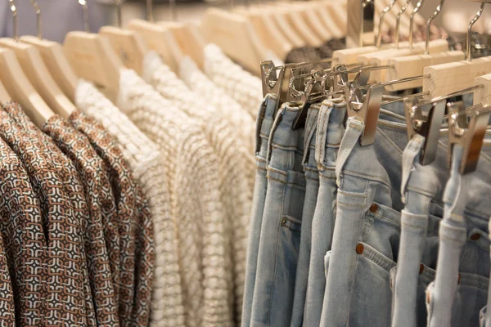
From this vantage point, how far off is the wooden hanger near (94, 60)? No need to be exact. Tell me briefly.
Estimated at 1291 mm.
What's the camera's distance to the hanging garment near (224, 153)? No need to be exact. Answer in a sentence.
I'd say 1223 mm.
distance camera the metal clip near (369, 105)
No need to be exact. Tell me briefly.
Around 930 mm.
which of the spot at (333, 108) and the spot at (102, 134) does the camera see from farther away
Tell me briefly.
The spot at (102, 134).
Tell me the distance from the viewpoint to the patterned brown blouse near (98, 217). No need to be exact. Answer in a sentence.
The camera is 1087 mm from the patterned brown blouse near (98, 217).
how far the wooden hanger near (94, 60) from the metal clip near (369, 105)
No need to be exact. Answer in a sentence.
It comes to 508 mm.
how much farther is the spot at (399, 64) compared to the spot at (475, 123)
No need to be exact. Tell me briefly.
About 200 mm further away.
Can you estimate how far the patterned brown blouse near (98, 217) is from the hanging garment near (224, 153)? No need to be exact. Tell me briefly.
roughly 217 mm
